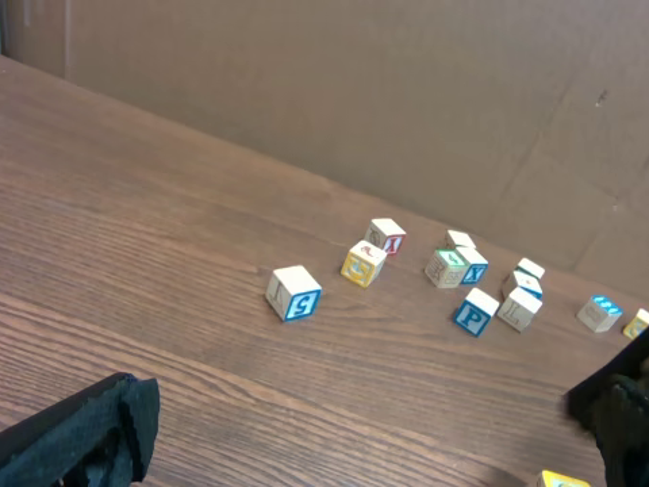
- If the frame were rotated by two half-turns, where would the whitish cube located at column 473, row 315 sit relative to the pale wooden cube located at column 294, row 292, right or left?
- right
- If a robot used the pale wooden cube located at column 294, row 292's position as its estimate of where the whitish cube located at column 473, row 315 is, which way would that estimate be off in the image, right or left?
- left
